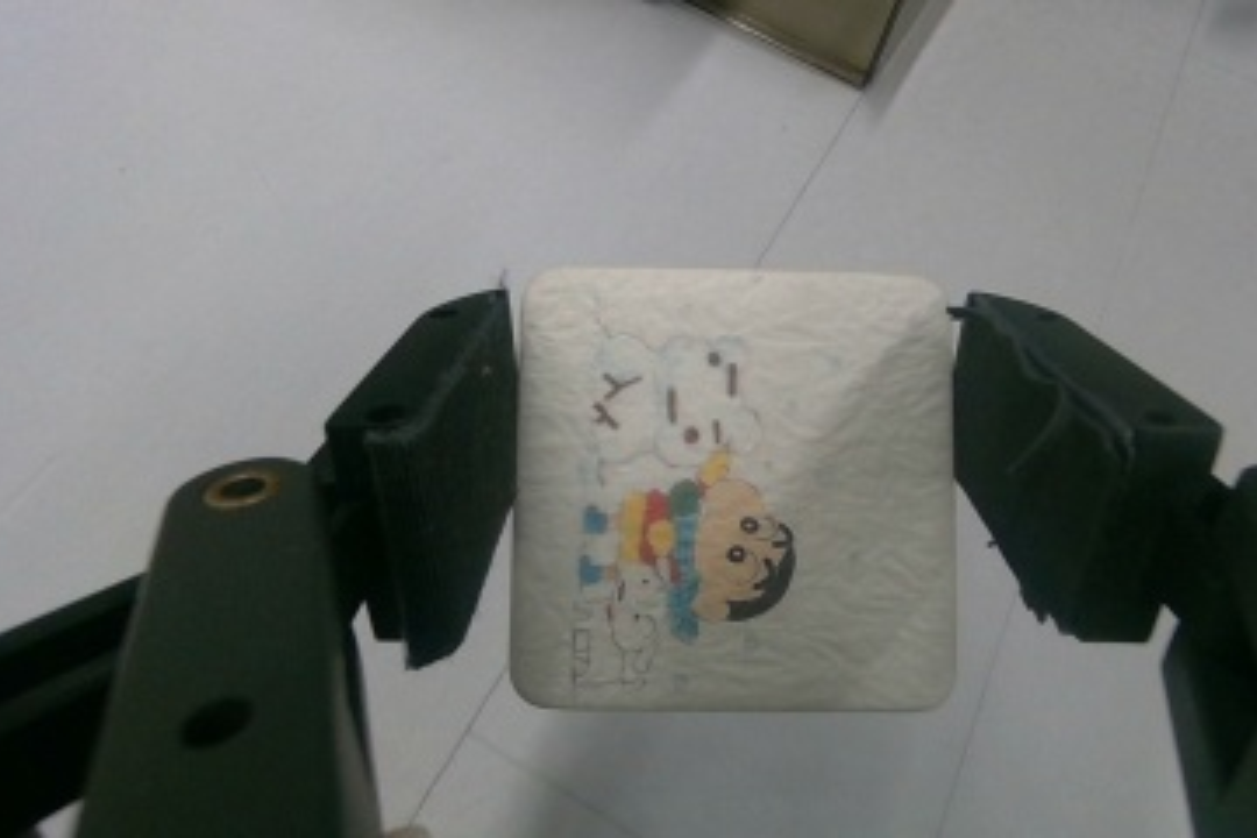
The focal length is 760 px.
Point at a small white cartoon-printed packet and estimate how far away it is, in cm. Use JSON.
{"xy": [731, 584], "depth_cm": 8.8}
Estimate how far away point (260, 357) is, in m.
0.19
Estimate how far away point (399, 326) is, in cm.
19.3
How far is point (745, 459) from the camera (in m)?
0.09
